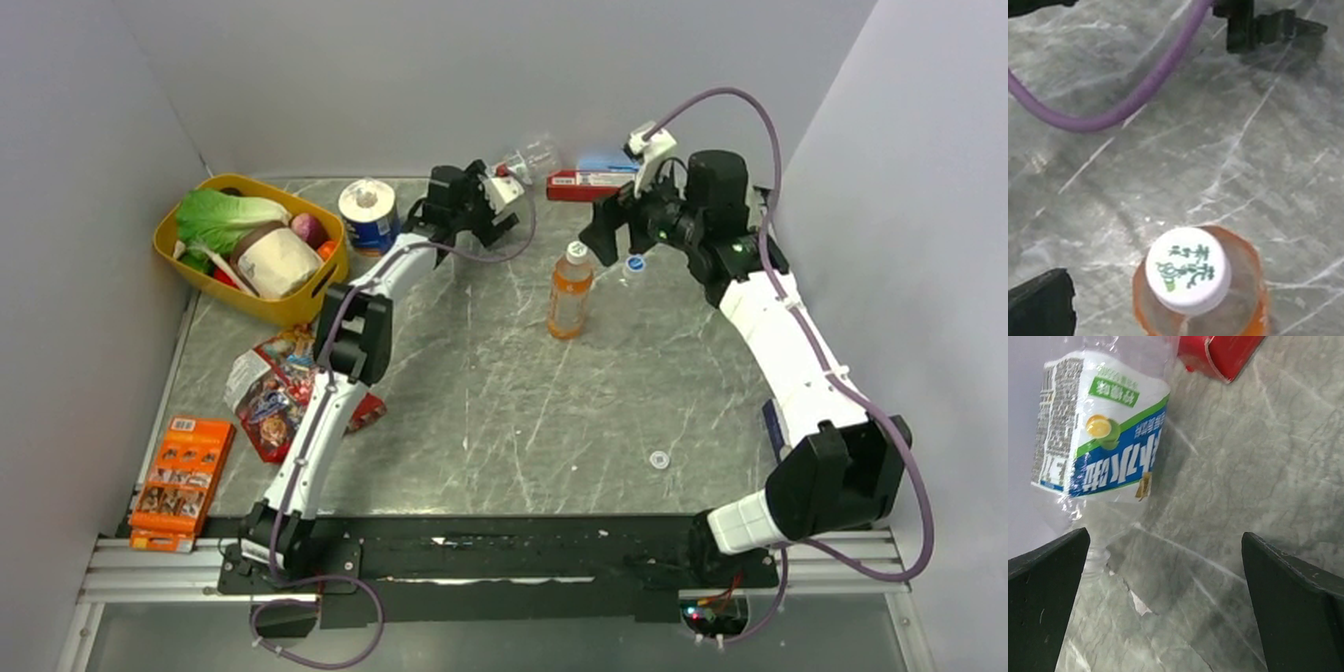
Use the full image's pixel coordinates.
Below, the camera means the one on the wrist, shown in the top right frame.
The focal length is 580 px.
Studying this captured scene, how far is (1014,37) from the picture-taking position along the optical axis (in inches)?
21.05

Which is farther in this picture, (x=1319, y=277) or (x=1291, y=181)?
(x=1291, y=181)

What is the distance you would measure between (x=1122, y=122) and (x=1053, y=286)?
14.06 inches

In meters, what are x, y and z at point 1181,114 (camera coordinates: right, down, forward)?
(0.006, -0.043, 0.484)

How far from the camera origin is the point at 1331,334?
1.319 feet

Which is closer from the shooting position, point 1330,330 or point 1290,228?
point 1330,330

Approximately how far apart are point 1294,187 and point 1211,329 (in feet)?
0.782

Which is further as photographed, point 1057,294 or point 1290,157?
point 1290,157

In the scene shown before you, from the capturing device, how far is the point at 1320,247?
42.7cm

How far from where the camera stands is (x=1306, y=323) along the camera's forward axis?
407 millimetres

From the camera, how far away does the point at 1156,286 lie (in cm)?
20.9

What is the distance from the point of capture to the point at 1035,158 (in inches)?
19.21

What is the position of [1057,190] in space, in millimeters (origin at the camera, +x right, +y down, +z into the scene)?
(-91, 18, 475)

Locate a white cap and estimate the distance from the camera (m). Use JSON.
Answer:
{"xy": [1189, 267], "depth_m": 0.209}

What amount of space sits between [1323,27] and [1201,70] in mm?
107

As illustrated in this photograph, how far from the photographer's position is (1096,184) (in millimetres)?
472

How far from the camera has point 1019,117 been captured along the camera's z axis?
50.4cm

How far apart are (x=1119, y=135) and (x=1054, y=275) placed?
1.142ft

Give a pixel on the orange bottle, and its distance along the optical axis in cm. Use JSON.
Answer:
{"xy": [1218, 335], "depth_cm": 23.3}
